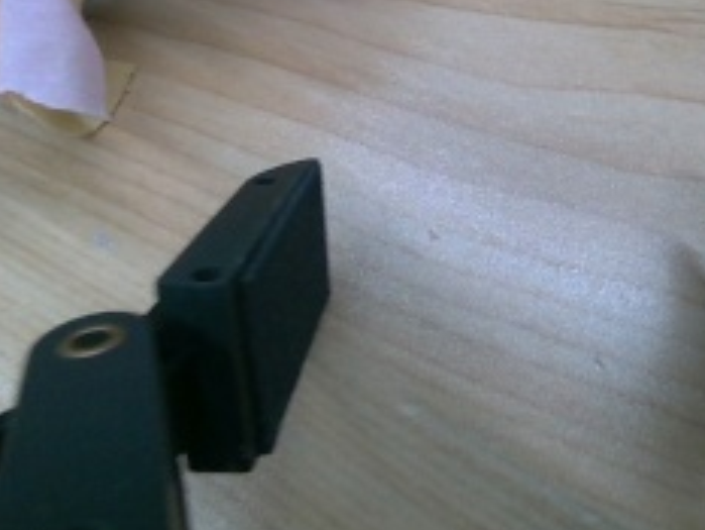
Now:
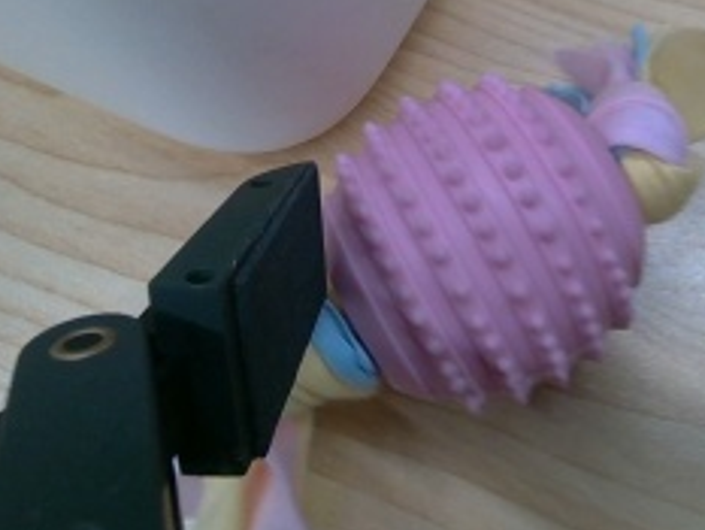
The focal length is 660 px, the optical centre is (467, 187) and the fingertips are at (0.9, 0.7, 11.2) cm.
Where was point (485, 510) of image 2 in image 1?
[280, 81]
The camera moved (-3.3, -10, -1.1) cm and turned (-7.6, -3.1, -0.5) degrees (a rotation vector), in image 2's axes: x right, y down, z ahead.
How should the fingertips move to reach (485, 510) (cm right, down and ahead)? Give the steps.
In image 1: (280, 81)
Lens distortion: small
Without the rotation = (280, 81) rotated by (7.6, 3.1, 0.5) degrees = (314, -11)
Disparity in y = -11 - 510 = -521 px
Pixels from centre = -11 - 187 = -198 px
Depth = (focal length * move down - pixels from centre * move ahead) / disparity = (660 * (-10) - (-198) * (-1.1)) / (-521) = (-6600 - 217.8) / (-521) = -6817.8 / (-521) = 13.1 cm
Right of the camera = (x - centre x) * depth / focal length = (485 - 467) * 13.1 / 660 = 0.4 cm
Down from the camera = (y - centre y) * depth / focal length = (510 - 187) * 13.1 / 660 = 6.4 cm
From the fingertips = (right, down, depth) - fingertips = (0.4, 6.4, 13.1) - (0.9, 0.7, 11.2) = (-0.5, 5.7, 1.9) cm
Between the fingers? no
